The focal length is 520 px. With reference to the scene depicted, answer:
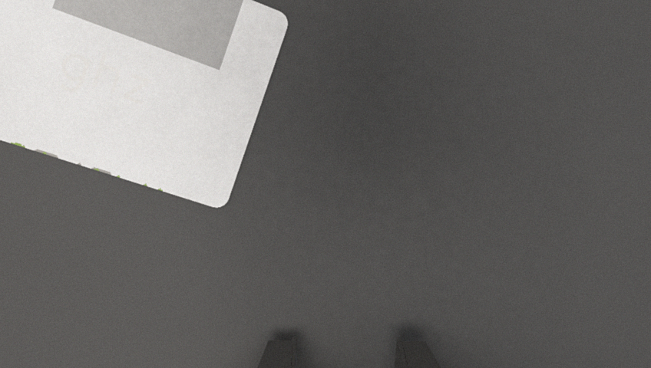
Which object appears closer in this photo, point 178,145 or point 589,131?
point 178,145

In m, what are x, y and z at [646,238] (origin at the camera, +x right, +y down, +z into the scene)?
(0.101, 0.017, 0.162)

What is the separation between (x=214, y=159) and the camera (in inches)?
5.31

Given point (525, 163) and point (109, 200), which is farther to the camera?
point (525, 163)

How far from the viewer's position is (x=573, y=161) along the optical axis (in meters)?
0.155

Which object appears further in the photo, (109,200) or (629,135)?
(629,135)

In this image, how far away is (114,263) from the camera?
0.133m

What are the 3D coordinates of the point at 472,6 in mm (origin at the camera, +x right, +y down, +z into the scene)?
(41, -50, 145)

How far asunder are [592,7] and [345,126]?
8.2 cm

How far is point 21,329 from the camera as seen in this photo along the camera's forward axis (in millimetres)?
131

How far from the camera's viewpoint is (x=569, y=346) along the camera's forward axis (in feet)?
0.526

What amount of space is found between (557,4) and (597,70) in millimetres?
23

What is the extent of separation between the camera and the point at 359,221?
144mm

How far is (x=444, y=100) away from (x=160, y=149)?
79 mm

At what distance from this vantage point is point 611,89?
15.5 cm

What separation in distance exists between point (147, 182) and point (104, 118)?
19mm

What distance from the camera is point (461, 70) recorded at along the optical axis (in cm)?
14.6
